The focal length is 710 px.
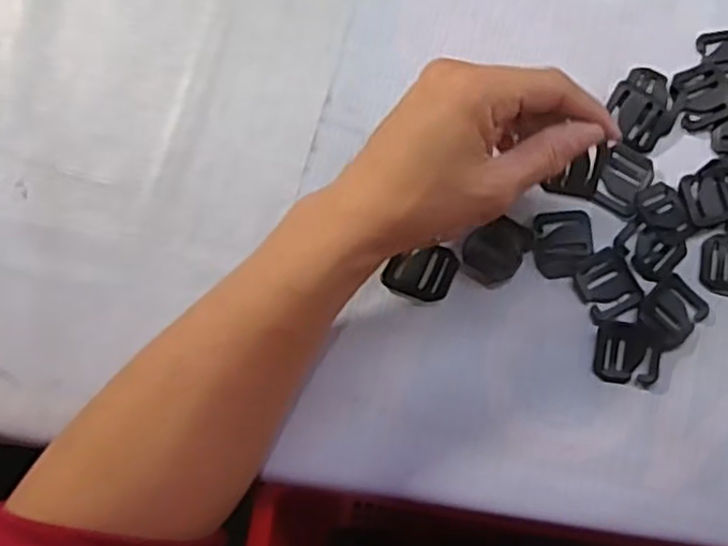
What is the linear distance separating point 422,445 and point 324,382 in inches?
2.28

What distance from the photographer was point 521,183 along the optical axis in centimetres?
31.2

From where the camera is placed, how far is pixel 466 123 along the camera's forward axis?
11.84 inches

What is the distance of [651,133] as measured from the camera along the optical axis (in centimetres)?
37.9

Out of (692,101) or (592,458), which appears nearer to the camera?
(592,458)

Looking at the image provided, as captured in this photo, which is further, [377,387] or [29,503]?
[377,387]

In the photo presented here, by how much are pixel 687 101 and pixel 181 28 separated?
272 millimetres

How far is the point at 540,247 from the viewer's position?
1.225 ft

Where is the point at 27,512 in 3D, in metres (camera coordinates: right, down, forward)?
(-0.128, 0.098, 0.320)

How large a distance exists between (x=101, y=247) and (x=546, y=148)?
0.223m

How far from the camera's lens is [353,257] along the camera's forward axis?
310 mm

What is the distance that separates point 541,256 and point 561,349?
0.050 metres

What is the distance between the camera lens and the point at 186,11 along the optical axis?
43.0 centimetres

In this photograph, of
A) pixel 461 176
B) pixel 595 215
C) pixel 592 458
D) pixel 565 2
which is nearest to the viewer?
pixel 461 176

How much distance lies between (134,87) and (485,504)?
27.8 cm

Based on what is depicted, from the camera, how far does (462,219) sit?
31.2 cm

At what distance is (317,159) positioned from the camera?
40.1cm

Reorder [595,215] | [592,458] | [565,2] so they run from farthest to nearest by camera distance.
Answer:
[565,2]
[595,215]
[592,458]

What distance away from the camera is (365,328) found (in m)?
0.372

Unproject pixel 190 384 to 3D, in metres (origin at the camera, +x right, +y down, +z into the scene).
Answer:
(-0.066, 0.047, 0.315)

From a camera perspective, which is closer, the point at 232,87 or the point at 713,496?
the point at 713,496

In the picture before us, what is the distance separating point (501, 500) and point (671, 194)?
0.189 meters

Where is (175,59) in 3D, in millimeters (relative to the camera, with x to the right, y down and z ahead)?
(-88, -106, 422)
